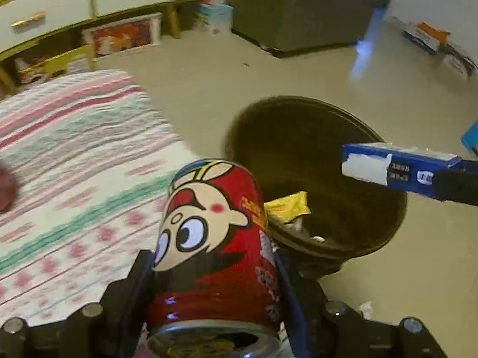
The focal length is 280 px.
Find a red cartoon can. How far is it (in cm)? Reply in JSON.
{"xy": [213, 311], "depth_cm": 7.5}
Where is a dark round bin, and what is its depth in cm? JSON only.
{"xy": [287, 139], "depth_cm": 43.8}
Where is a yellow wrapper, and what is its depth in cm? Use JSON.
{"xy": [287, 208], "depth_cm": 52.2}
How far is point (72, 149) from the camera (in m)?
0.259
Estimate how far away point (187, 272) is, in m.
0.085
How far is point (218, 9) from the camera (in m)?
1.067
